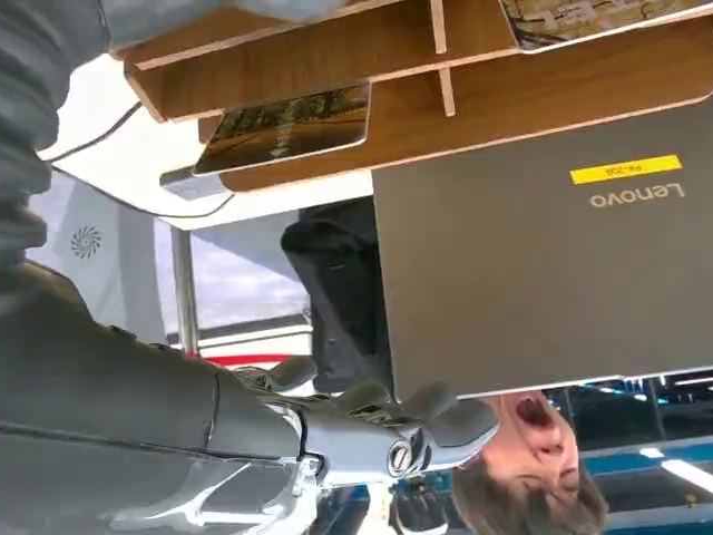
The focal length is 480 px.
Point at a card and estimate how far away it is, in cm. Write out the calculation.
Location: (287, 125)
Edge pixels: (207, 146), (369, 112)
Apparent size = sqrt((369 - 207)**2 + (146 - 112)**2) = 166 px
Actual size ~ 5.4 cm
Depth = focal length * actual size / apparent size = 480 * 5.4 / 166 = 15.6 cm
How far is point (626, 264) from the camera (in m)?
0.295
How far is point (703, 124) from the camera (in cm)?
33.5
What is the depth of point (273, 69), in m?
0.167
